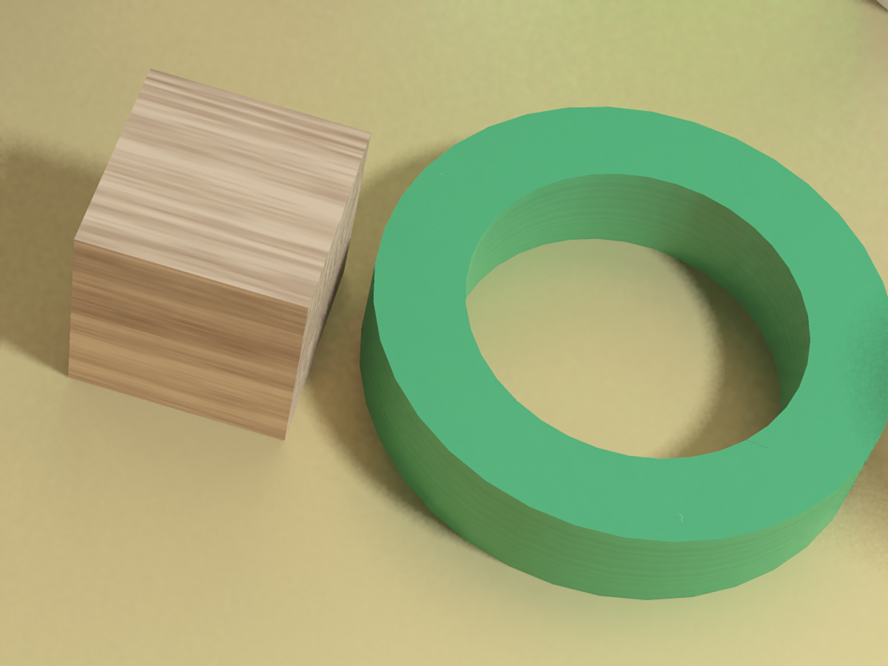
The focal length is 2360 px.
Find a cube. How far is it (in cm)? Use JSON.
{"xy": [214, 253], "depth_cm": 47.1}
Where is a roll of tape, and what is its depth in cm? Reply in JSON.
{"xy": [573, 485], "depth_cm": 48.1}
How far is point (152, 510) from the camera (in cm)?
49.1
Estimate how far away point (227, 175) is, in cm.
48.3
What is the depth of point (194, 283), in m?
0.470
